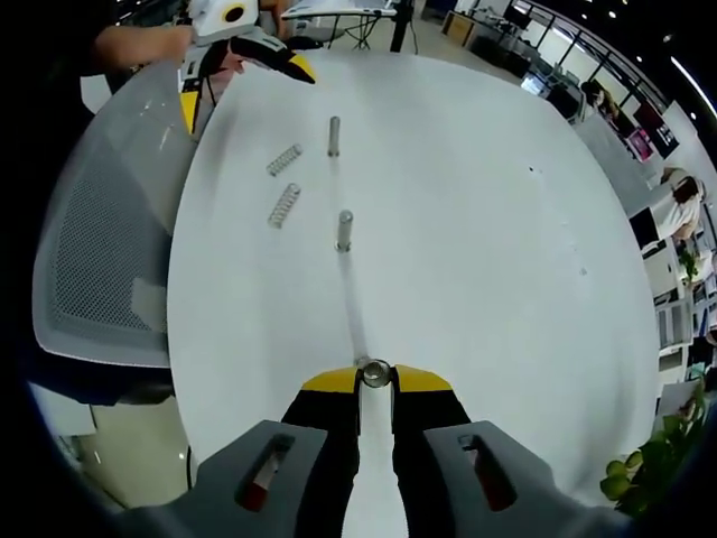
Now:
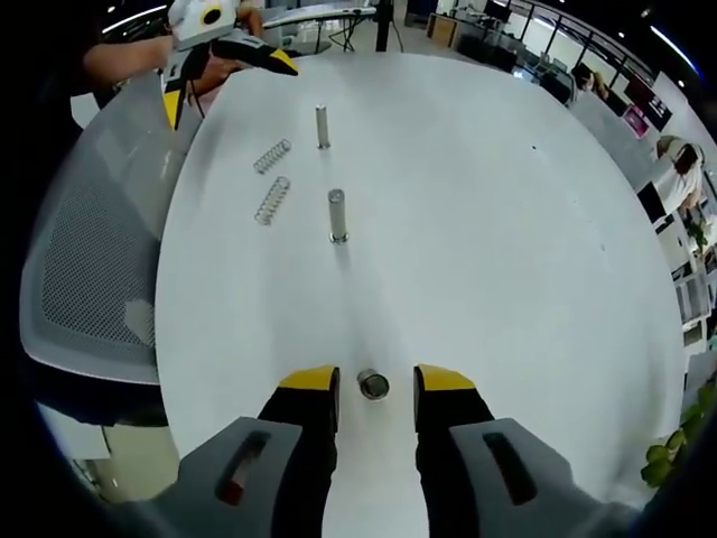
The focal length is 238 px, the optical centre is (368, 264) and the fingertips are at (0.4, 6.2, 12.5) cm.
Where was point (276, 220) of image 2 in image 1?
[286, 224]
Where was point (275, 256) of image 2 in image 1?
[283, 259]
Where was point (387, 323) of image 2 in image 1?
[379, 327]
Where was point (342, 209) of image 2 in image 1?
[349, 227]
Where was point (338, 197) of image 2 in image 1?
[348, 219]
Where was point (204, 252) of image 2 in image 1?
[216, 251]
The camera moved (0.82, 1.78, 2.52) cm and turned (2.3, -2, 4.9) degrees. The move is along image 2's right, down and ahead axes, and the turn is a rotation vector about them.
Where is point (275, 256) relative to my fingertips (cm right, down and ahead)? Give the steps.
Match in image 1: (283, 259)
Lens distortion: small
With the camera's turn undone = (283, 259) rotated by (-2.3, 2, -4.9) degrees = (292, 275)
Disparity in y = 275 - 256 = 19 px
Pixels from centre = 275 - 264 = 11 px
Depth = (focal length * move down - pixels from centre * move ahead) / disparity = (238 * 1.78 - 11 * 2.52) / 19 = (423.64 - 27.72) / 19 = 395.92 / 19 = 20.8 cm
Right of the camera ~ -8.6 cm
Down from the camera ~ -0.8 cm
Offset = (right, down, depth) - fingertips = (-8.6, -0.8, 20.8) - (0.4, 6.2, 12.5) = (-9.0, -7.0, 8.3) cm
Would closing now pinch that exact spot? no
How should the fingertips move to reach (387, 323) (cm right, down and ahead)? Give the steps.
Match in image 1: (379, 327)
Lens distortion: small
With the camera's turn undone = (379, 327) rotated by (-2.3, 2, -4.9) degrees = (393, 336)
Disparity in y = 336 - 323 = 13 px
Pixels from centre = 336 - 264 = 72 px
Depth = (focal length * move down - pixels from centre * move ahead) / disparity = (238 * 1.78 - 72 * 2.52) / 13 = (423.64 - 181.44) / 13 = 242.2 / 13 = 18.6 cm
Right of the camera = (x - centre x) * depth / focal length = (387 - 368) * 18.6 / 238 = 1.5 cm
Down from the camera = (y - centre y) * depth / focal length = (323 - 264) * 18.6 / 238 = 4.6 cm
Offset = (right, down, depth) - fingertips = (1.5, 4.6, 18.6) - (0.4, 6.2, 12.5) = (1.1, -1.6, 6.1) cm
Would closing now pinch that exact spot? no
